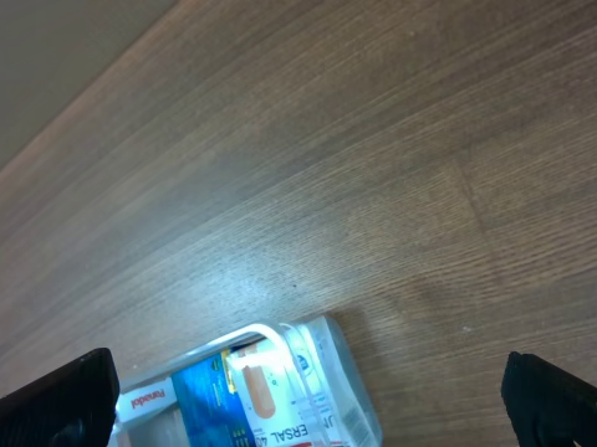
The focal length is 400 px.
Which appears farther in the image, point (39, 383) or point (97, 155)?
point (97, 155)

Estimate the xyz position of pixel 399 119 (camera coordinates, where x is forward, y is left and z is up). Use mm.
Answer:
(304, -78, 79)

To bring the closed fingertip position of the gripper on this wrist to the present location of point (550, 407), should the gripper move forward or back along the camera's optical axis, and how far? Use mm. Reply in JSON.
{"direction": "back", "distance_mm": 19}

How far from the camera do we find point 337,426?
0.29 metres

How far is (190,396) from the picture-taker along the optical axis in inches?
13.77

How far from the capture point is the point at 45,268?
1.741 ft

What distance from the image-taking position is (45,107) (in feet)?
1.68

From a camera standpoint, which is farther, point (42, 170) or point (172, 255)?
point (42, 170)

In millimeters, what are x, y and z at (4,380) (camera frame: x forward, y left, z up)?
(571, 402, -216)

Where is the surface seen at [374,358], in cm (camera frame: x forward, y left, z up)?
(30.8, -5.9, -10.4)

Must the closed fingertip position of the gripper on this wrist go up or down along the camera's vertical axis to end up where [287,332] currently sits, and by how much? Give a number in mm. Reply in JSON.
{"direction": "down", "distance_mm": 45}

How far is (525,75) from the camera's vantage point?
261 mm

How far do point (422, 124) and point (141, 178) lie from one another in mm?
302

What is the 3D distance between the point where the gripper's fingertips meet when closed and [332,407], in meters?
0.22

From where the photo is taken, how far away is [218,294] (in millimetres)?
388

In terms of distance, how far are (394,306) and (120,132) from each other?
14.11 inches

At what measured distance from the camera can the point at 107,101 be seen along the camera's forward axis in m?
0.48

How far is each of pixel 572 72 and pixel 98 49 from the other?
456 millimetres

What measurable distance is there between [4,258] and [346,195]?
1.707ft

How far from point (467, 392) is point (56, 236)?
497 mm

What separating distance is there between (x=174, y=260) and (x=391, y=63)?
0.908ft

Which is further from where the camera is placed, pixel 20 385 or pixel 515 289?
pixel 20 385

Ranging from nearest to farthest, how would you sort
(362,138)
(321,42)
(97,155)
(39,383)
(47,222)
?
(39,383) → (362,138) → (321,42) → (97,155) → (47,222)

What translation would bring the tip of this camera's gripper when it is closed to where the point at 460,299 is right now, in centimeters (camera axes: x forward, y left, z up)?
(18.3, -10.9, -1.9)

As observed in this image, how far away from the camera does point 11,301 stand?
1.865ft

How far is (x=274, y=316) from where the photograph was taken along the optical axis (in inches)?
13.97

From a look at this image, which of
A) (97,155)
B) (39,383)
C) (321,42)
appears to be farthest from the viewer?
(97,155)
